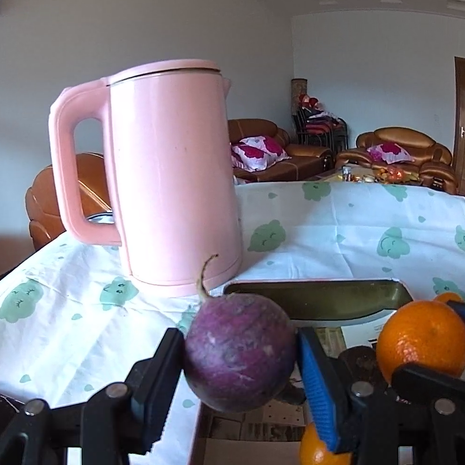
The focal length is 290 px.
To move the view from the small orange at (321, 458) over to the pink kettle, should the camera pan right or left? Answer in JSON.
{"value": "left"}
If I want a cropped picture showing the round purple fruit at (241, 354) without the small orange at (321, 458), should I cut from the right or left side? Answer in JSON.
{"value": "right"}
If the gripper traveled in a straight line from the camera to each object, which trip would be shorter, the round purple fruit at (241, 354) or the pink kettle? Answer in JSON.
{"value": "the round purple fruit"}
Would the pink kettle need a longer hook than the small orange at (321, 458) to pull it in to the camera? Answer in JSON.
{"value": "yes"}
